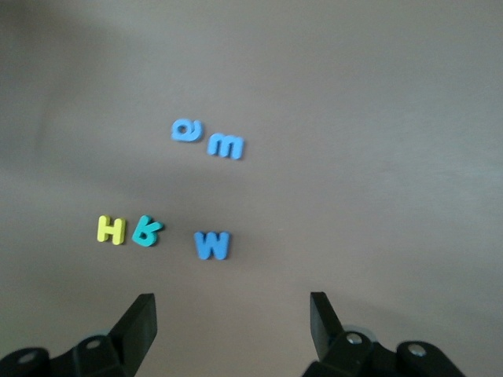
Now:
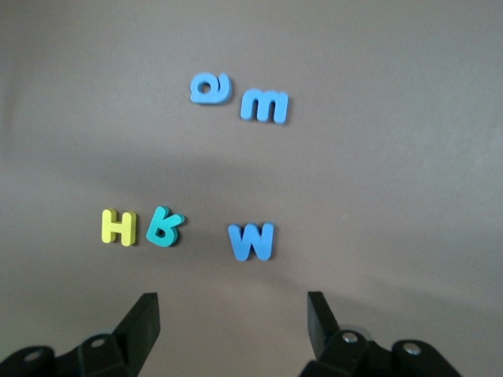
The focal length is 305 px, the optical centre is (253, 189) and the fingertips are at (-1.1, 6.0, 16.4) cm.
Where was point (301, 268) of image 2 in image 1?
[249, 268]
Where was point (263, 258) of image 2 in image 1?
[220, 259]
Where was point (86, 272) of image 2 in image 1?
[82, 265]
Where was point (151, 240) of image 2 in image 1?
[135, 241]
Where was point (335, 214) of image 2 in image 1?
[275, 227]
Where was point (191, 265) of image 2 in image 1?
[165, 262]
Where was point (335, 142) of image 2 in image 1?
[276, 175]
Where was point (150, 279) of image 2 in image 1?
[133, 272]
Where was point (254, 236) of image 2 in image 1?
[214, 241]
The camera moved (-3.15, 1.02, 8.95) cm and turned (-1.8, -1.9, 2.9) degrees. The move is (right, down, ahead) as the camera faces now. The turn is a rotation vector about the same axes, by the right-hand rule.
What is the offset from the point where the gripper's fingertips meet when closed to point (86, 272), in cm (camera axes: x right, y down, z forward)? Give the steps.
Match in image 1: (82, 265)
Lens distortion: small
With the camera's turn undone = (82, 265) rotated by (1.8, 1.9, -2.9) degrees = (100, 262)
Disparity in x = 100 - 86 = 14 px
Pixels from centre = 100 - 253 = -153 px
Depth = (focal length * move right - pixels from centre * move ahead) / disparity = (305 * (-3.15) - (-153) * 8.95) / 14 = (-960.75 - (-1369.35)) / 14 = 408.6 / 14 = 29.2 cm
Right of the camera ≈ -16.2 cm
Down from the camera ≈ 8.1 cm
From the fingertips = (right, down, depth) - fingertips = (-16.2, 8.1, 29.2) - (-1.1, 6.0, 16.4) = (-15.1, 2.1, 12.8) cm
Between the fingers? no
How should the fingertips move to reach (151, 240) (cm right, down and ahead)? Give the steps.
Match in image 1: (135, 241)
Lens distortion: small
With the camera's turn undone = (135, 241) rotated by (1.8, 1.9, -2.9) degrees = (150, 236)
Disparity in y = 236 - 240 = -4 px, too small to triangulate
Depth by eye ≈ 27.2 cm
Right of the camera = (x - centre x) * depth / focal length = (151 - 253) * 27.2 / 305 = -9.1 cm
Down from the camera = (y - centre y) * depth / focal length = (240 - 189) * 27.2 / 305 = 4.5 cm
From the fingertips = (right, down, depth) - fingertips = (-9.1, 4.5, 27.2) - (-1.1, 6.0, 16.4) = (-8.0, -1.5, 10.8) cm
Between the fingers? no
